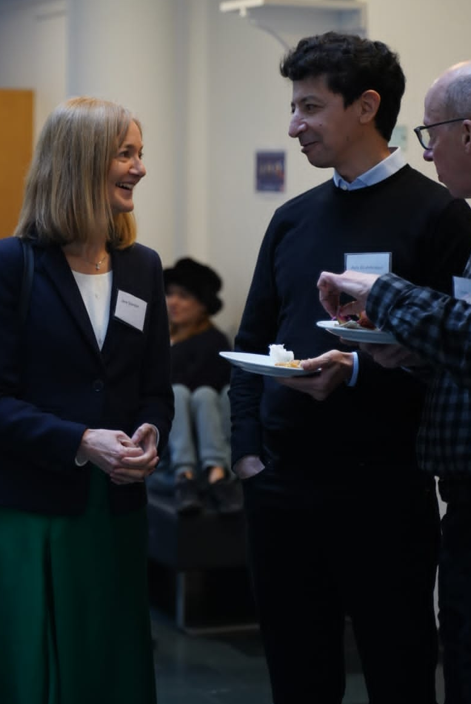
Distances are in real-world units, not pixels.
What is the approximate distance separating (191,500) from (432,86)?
2.95 m

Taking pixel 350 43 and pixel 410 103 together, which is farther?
pixel 410 103

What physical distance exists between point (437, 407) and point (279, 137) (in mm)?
3663

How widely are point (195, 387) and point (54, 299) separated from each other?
295 cm

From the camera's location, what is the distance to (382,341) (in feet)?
7.53

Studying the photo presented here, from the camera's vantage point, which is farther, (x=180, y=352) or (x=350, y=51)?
(x=180, y=352)

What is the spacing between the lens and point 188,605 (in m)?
5.25

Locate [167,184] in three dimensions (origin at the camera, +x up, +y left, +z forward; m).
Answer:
(0.78, 0.32, 6.21)

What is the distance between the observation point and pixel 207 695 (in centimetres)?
432

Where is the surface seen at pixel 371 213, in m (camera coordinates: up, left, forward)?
(0.27, -0.27, 2.62)

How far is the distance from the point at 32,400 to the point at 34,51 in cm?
574

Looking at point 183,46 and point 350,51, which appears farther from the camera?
point 183,46

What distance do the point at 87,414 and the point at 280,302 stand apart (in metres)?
0.48

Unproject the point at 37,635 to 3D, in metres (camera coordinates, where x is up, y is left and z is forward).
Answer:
(-0.56, 0.39, 2.66)

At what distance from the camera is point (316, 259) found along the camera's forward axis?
2661 mm

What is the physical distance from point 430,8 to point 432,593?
2.70m

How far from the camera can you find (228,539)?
505 cm

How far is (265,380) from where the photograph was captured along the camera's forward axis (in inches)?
112

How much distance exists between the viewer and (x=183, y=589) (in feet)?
16.6

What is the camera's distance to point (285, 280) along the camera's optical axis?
8.94 feet

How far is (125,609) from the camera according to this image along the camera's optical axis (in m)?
2.74

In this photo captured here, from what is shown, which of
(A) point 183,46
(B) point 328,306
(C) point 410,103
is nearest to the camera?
(B) point 328,306

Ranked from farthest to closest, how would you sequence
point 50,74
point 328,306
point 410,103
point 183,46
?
1. point 50,74
2. point 183,46
3. point 410,103
4. point 328,306
